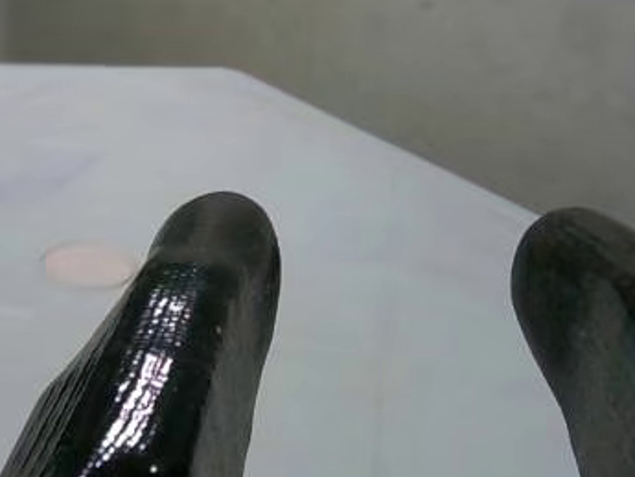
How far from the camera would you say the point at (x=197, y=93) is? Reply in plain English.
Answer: About 0.804 metres.
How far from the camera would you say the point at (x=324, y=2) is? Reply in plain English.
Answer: About 0.978 metres.
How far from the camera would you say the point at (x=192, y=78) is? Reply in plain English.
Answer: About 0.818 metres.
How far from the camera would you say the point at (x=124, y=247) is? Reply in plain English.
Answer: About 0.447 metres.
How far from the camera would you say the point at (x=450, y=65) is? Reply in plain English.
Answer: About 0.858 metres.
